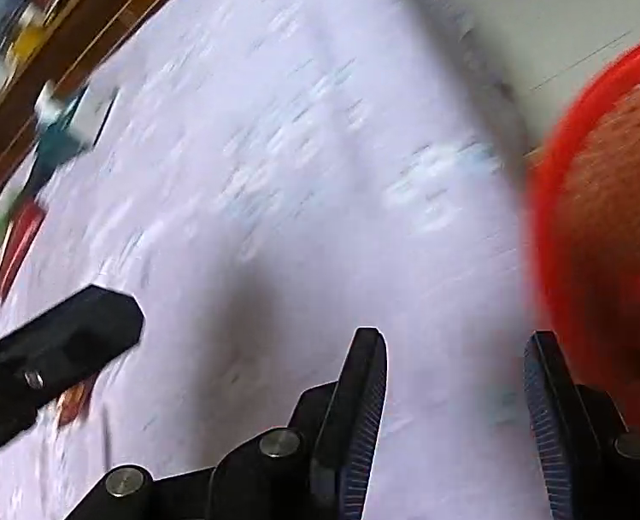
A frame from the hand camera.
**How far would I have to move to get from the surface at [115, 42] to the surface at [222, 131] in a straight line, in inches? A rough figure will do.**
~36 in

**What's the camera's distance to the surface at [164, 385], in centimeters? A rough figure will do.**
~38 cm

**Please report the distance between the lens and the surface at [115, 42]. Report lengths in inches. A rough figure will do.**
~46 in

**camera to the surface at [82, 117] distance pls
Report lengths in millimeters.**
~671 mm

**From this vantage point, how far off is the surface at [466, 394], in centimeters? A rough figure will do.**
~22 cm

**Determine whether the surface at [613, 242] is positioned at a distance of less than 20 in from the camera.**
yes

